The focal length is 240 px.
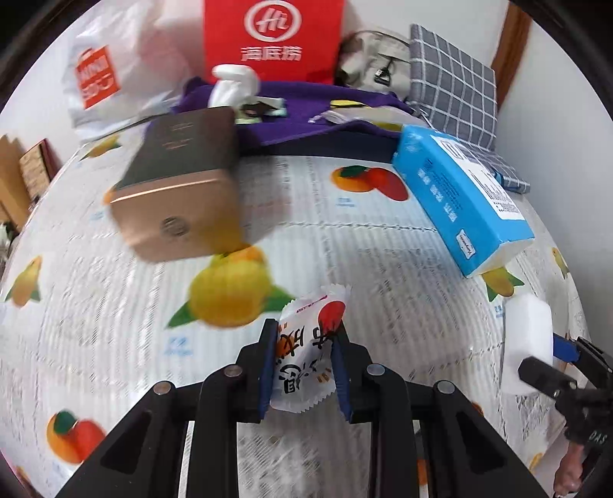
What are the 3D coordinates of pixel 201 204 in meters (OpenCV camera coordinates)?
(-0.056, -0.034, 0.118)

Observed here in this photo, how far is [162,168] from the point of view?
0.110 m

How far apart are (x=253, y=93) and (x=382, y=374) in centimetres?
32.8

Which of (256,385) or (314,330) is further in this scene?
(314,330)

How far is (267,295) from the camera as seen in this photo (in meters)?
0.145

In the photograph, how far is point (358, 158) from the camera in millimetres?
242

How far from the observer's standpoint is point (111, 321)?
118mm

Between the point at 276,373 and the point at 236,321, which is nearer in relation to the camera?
the point at 276,373

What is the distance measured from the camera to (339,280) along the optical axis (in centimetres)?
15.6

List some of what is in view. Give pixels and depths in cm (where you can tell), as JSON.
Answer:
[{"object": "fruit-printed bed cover", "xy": [95, 325]}, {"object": "small snack packet", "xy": [306, 356], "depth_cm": 10.3}, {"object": "red paper bag", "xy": [271, 38]}, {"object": "grey checked cushion", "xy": [451, 76]}, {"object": "purple cloth", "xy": [306, 100], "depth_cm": 32.5}, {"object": "blue tissue pack", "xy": [460, 195], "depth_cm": 15.4}]

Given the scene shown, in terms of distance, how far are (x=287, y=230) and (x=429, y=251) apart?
12.0 centimetres

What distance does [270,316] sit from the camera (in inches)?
5.39

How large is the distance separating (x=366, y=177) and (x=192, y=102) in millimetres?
274

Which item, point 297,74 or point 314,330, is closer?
point 314,330

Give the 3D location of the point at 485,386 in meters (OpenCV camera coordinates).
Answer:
(0.137, 0.090, 0.119)

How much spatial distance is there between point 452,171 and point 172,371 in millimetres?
250

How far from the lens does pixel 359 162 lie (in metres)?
0.238

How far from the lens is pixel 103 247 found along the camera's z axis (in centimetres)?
14.7
